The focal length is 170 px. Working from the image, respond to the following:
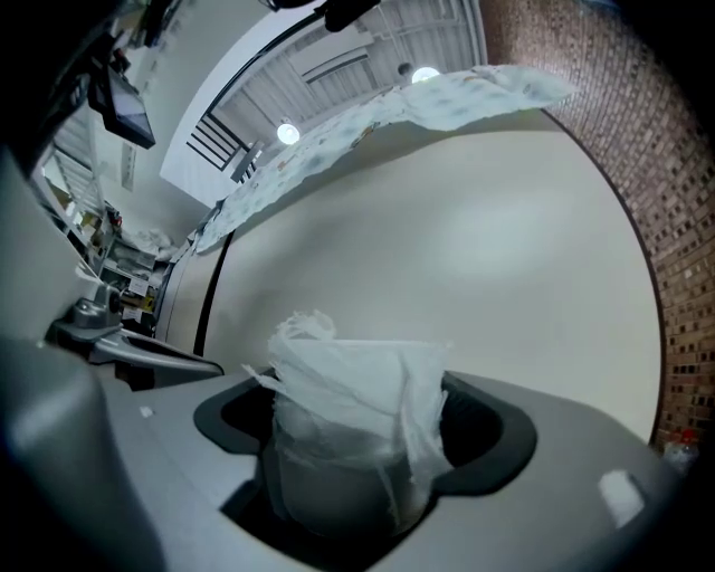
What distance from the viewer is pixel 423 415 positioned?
0.258ft

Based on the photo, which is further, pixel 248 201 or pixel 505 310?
pixel 248 201

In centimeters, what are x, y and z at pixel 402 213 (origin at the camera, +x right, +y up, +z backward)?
(5.0, 8.0, -18.2)

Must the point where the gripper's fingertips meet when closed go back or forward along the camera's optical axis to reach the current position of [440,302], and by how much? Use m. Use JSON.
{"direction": "forward", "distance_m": 0.026}

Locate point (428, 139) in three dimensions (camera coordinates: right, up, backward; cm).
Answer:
(10.5, 22.0, -19.9)

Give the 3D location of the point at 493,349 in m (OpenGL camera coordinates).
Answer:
(0.099, -0.049, -0.101)

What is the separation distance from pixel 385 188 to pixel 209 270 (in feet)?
2.165

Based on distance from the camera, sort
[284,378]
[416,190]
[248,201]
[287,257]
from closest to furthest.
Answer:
[284,378]
[416,190]
[287,257]
[248,201]

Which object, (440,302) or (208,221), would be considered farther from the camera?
(208,221)

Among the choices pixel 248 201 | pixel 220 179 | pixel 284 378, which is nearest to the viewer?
pixel 284 378

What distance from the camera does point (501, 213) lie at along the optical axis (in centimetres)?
12.6

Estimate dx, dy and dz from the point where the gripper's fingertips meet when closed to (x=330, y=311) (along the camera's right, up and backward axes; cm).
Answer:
(-2.6, 2.2, -7.9)

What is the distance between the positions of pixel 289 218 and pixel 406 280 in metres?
0.273

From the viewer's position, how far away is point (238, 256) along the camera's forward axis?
39.8 centimetres

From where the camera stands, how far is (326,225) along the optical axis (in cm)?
24.2

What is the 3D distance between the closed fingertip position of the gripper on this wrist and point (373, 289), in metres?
0.080

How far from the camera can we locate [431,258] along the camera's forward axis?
149mm

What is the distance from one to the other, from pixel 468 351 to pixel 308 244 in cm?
24.0

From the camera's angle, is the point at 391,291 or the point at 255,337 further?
the point at 255,337

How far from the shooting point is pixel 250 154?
7.490 ft

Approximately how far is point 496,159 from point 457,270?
0.162 metres

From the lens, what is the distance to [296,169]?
1.218 ft

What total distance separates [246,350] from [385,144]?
41.2 centimetres

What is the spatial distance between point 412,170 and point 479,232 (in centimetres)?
13.0

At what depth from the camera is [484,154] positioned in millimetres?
151

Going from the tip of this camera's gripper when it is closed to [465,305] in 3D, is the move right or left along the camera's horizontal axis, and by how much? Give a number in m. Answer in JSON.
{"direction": "right", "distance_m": 0.092}

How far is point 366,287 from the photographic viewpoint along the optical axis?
0.567 ft
